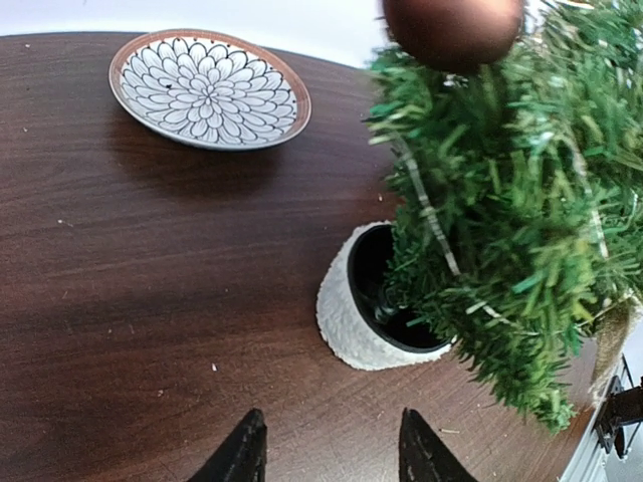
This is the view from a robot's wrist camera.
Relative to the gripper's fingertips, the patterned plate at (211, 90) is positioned 129 mm to the left, 111 mm up and 290 mm forward.
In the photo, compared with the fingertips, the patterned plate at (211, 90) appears higher.
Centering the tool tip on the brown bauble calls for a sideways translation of 40 mm to the right.
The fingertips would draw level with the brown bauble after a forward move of 26 mm.
